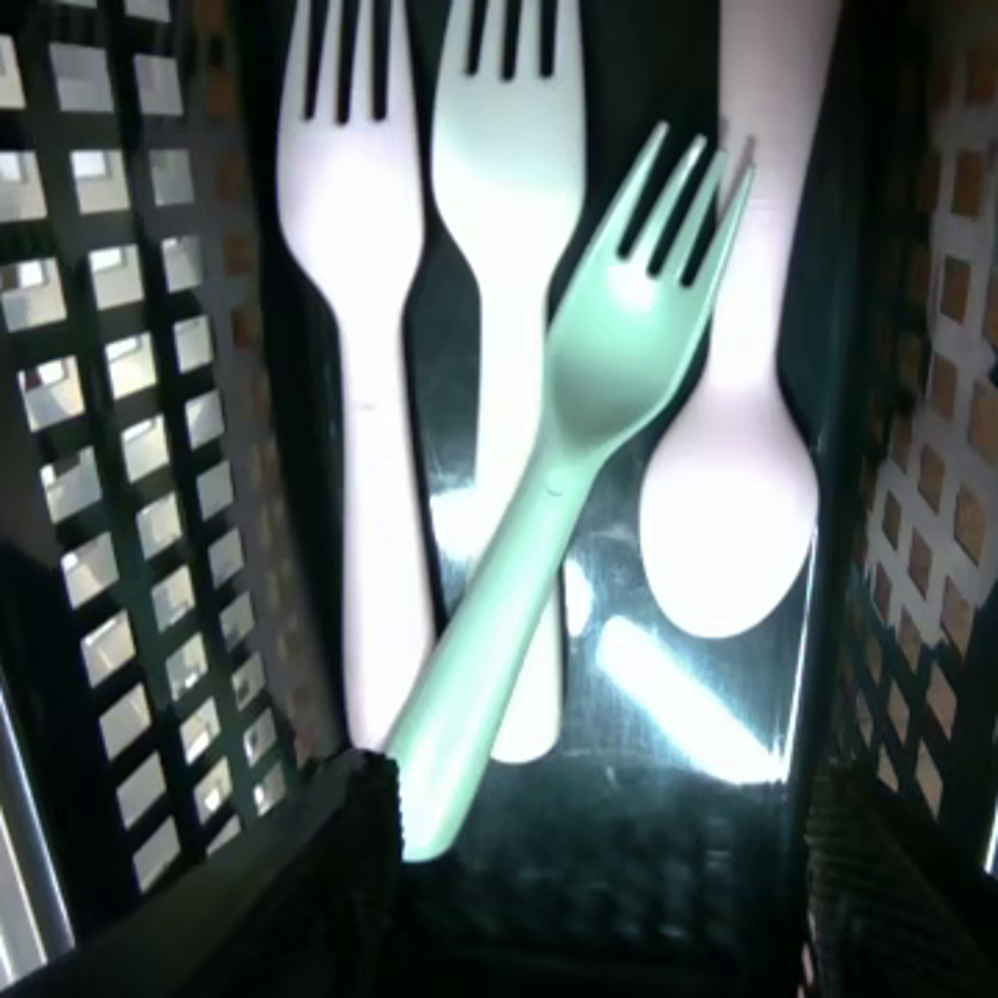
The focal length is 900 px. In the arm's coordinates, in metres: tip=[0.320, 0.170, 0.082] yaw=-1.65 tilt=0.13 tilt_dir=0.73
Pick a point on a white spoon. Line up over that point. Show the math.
White spoon: at (727, 503)
Going straight down, the gripper lands at: (643, 530)
Gap right in the image ~ 0.016 m
Gap up in the image ~ 0.006 m
Image right, in the arm's axes = (cos(yaw), sin(yaw)) = (cos(-1.65), sin(-1.65)) = (-0.079, -0.997)
Image up, in the arm's axes = (-sin(yaw), cos(yaw)) = (0.997, -0.079)
Move = gap right * image right + gap up * image up = 0.016 * (-0.079, -0.997) + 0.006 * (0.997, -0.079) = (0.005, -0.016) m
Goal = tip + move = (0.320, 0.170) + (0.005, -0.016) = (0.325, 0.154) m
Distance to move = sqrt(0.005**2 + (-0.016)**2) = 0.017 m
Lined up before the move (within 0.02 m)? 0.017 < 0.02, so yes
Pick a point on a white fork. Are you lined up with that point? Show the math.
White fork: at (505, 153)
Going straight down, the gripper lands at: (643, 530)
Gap right in the image ~ -0.024 m
Gap up in the image ~ 0.068 m
Image right, in the arm's axes = (cos(yaw), sin(yaw)) = (cos(-1.65), sin(-1.65)) = (-0.079, -0.997)
Image up, in the arm's axes = (-sin(yaw), cos(yaw)) = (0.997, -0.079)
Move = gap right * image right + gap up * image up = -0.024 * (-0.079, -0.997) + 0.068 * (0.997, -0.079) = (0.070, 0.019) m
Goal = tip + move = (0.320, 0.170) + (0.070, 0.019) = (0.390, 0.189) m
Distance to move = sqrt(0.070**2 + 0.019**2) = 0.073 m
Lined up (within 0.02 m)? 0.073 >= 0.02, so no
